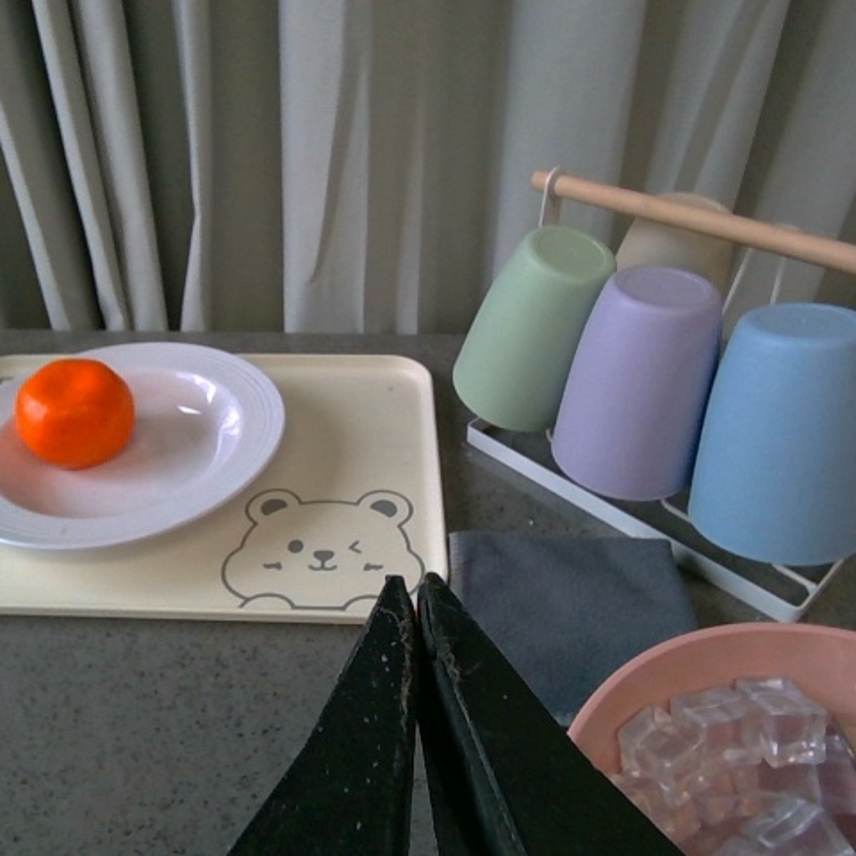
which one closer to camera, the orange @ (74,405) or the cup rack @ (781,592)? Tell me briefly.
The closer one is the cup rack.
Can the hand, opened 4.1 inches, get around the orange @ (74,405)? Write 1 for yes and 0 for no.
1
